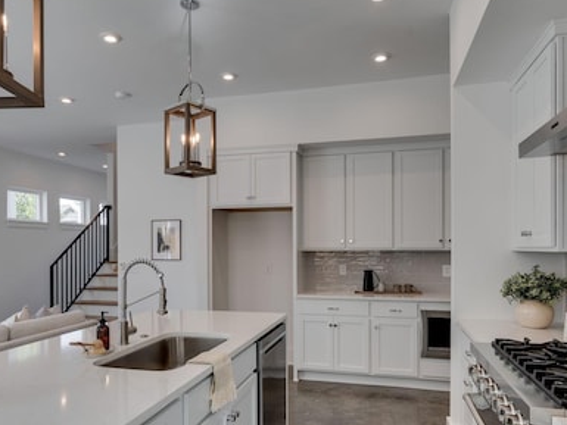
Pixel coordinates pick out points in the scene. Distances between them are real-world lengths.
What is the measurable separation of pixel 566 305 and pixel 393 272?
7.02ft

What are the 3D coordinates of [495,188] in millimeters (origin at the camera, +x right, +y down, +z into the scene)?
(1375, -145, 2992)

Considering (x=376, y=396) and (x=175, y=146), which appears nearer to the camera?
(x=376, y=396)

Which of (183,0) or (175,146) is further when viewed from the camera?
(175,146)

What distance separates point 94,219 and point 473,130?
22.3 feet

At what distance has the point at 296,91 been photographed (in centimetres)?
470

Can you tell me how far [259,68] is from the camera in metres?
4.11

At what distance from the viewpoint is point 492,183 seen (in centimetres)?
300

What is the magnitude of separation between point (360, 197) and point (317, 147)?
2.29ft

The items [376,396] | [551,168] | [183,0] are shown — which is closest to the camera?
[551,168]

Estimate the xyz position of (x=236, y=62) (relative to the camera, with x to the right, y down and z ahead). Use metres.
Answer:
(-0.42, -1.30, 3.96)

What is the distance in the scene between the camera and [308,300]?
4.53m

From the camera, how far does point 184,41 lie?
3.58 meters

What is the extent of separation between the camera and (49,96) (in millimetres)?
4686

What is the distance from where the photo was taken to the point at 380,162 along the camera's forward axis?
4736mm

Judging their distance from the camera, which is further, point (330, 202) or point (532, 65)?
point (330, 202)

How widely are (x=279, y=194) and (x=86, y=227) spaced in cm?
531

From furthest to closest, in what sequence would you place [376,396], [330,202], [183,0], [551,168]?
[330,202] → [376,396] → [183,0] → [551,168]

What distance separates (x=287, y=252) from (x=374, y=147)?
1562mm

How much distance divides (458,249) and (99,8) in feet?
9.53

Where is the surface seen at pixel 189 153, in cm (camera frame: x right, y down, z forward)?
(-55, -34, 259)

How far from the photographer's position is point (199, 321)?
110 inches

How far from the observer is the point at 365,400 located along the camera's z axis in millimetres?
3945
